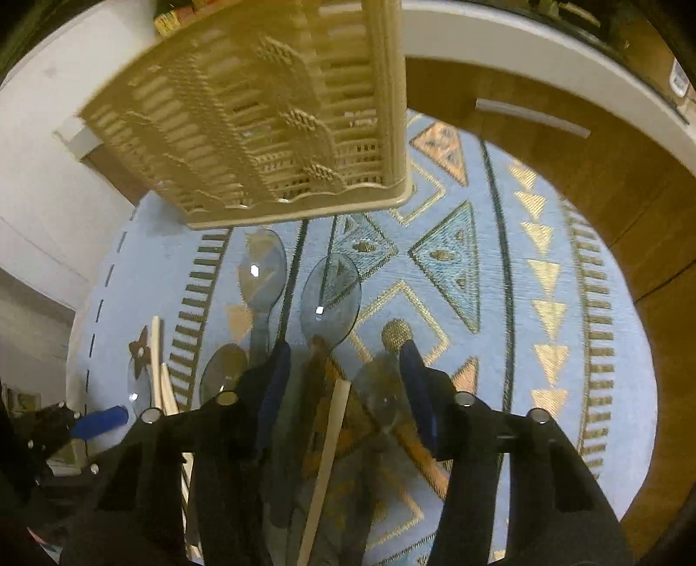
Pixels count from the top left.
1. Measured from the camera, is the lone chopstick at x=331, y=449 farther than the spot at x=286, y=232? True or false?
false
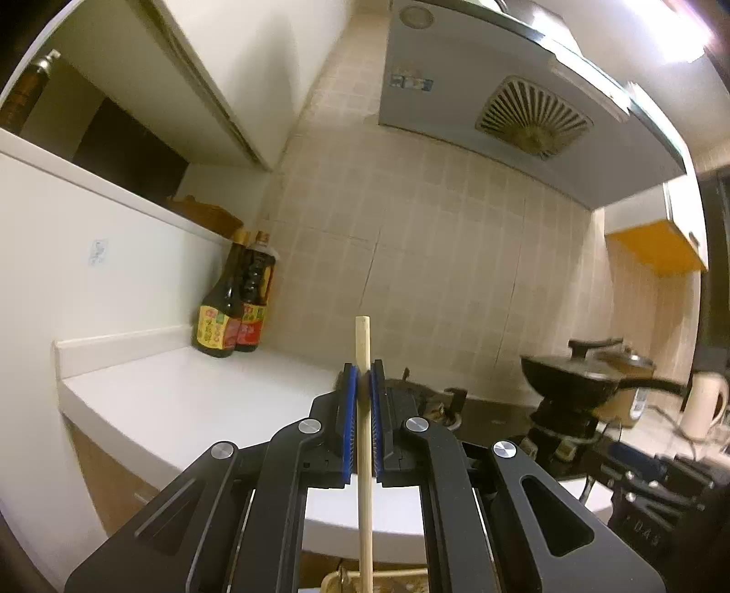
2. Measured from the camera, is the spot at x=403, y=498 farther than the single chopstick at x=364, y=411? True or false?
true
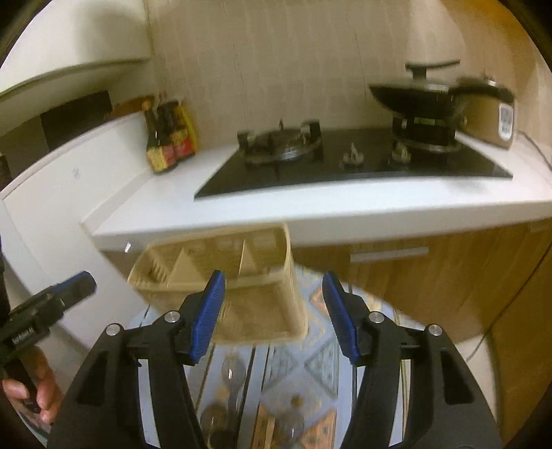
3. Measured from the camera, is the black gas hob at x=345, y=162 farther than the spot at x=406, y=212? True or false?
true
